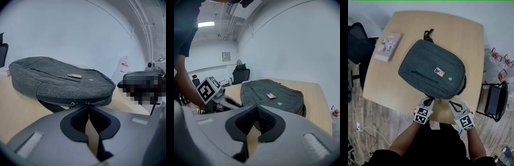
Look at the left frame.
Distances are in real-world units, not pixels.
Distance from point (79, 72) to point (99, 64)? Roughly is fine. Approximately 82 cm.
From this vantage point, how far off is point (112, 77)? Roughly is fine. Approximately 128 cm.
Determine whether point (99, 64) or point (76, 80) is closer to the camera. Point (76, 80).
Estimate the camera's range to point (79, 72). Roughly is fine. Approximately 31 cm.
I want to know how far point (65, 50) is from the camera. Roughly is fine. Approximately 65 cm.
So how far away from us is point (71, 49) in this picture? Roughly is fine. Approximately 67 cm.
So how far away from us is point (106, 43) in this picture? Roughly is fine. Approximately 74 cm.
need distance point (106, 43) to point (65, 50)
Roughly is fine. Approximately 78 cm.
